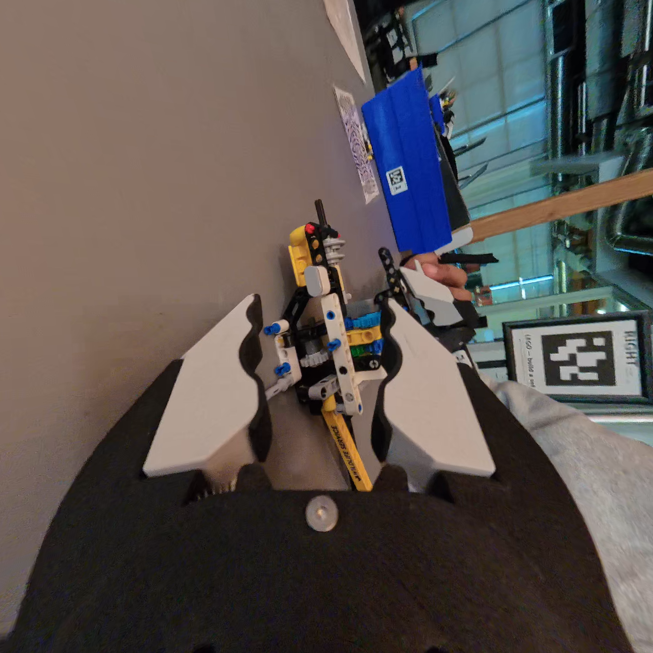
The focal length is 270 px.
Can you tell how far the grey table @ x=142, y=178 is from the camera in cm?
10.7

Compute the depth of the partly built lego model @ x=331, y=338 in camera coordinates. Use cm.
15.5

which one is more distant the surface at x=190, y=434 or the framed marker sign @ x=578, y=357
framed marker sign @ x=578, y=357

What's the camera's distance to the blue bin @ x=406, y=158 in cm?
48.2

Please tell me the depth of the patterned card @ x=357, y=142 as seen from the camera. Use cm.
41.0

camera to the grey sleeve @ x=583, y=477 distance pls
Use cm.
30.9

